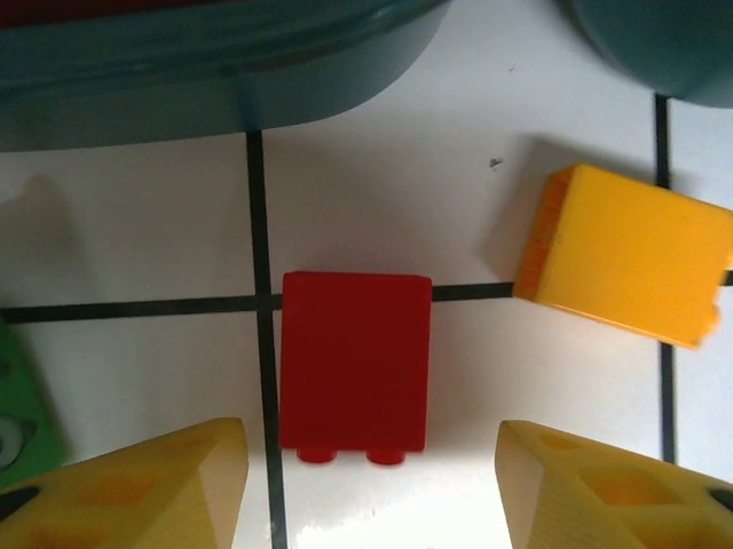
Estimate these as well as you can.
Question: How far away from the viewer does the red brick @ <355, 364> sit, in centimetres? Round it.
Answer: approximately 10 cm

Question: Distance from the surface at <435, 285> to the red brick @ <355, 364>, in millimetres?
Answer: approximately 29 mm

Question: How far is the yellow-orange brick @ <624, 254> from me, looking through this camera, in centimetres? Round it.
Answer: approximately 10 cm

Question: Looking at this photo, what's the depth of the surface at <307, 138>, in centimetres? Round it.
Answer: approximately 11 cm

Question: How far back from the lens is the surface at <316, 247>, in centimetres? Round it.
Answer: approximately 11 cm

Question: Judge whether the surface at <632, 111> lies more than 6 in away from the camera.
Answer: nope

